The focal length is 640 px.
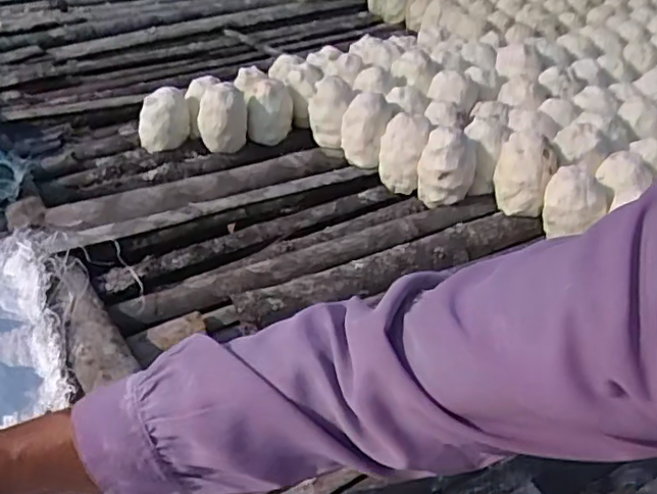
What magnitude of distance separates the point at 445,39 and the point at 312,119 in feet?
1.139

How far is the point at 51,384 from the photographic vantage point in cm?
63.7

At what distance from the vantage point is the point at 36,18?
1351mm

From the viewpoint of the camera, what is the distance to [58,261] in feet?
2.443

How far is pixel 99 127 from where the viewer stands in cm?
106.3

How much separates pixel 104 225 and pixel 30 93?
1.558ft

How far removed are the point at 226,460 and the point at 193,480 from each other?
32 mm

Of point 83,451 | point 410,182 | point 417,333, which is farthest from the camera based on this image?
point 410,182

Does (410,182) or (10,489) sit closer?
(10,489)

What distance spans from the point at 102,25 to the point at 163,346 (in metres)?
0.942

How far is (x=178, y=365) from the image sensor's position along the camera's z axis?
367mm

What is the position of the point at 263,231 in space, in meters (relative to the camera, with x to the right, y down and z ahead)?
(-0.087, -0.021, 0.859)

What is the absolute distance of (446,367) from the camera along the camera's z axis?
29.5 centimetres

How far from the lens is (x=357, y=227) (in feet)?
2.798

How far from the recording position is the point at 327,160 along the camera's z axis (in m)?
0.976

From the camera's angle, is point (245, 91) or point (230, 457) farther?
point (245, 91)

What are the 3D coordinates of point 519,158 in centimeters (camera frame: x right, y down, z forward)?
(25.2, -11.6, 84.0)

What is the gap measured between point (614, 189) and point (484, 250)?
17.9cm

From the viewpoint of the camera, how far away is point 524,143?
0.834 metres

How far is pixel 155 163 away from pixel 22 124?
24.0 centimetres

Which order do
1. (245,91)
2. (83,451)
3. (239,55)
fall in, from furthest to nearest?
(239,55), (245,91), (83,451)

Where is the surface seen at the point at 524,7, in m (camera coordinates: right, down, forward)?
(0.394, -0.480, 1.277)
